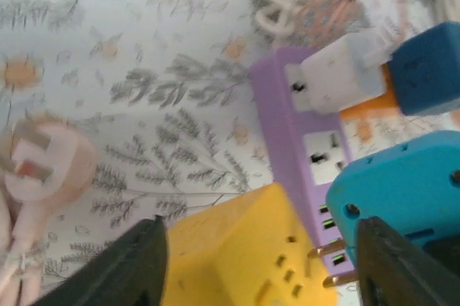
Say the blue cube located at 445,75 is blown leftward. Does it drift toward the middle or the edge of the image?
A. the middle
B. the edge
A

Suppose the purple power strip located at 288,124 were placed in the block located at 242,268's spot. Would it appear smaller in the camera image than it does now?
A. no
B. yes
A

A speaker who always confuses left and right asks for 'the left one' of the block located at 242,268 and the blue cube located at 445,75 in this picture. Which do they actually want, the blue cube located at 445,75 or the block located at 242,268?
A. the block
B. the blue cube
B

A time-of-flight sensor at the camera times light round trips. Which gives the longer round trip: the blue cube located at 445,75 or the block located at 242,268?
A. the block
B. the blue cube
B

